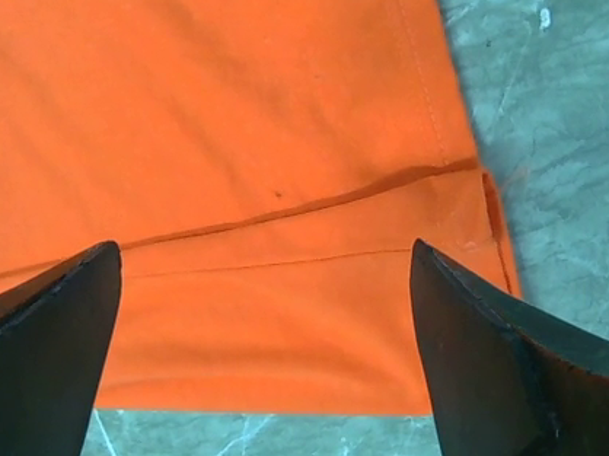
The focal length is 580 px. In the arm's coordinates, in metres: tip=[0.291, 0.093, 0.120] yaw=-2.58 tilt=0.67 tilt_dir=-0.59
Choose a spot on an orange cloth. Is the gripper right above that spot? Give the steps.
Orange cloth: pixel (169, 50)
Spot straight below the gripper: (349, 164)
Offset right in the picture: about -0.083 m
Offset up in the picture: about 0.047 m
Picture right, in the arm's axes = (cos(yaw), sin(yaw)) = (cos(-2.58), sin(-2.58)) = (-0.846, -0.533)
Picture up, in the arm's axes = (-sin(yaw), cos(yaw)) = (0.533, -0.846)
Move = offset right * picture right + offset up * picture up = -0.083 * (-0.846, -0.533) + 0.047 * (0.533, -0.846) = (0.095, 0.004) m
New position = tip + move = (0.291, 0.093) + (0.095, 0.004) = (0.386, 0.097) m
Distance to move = sqrt(0.095^2 + 0.004^2) = 0.095 m
Lined up (within 0.02 m)? 0.095 >= 0.02, so no
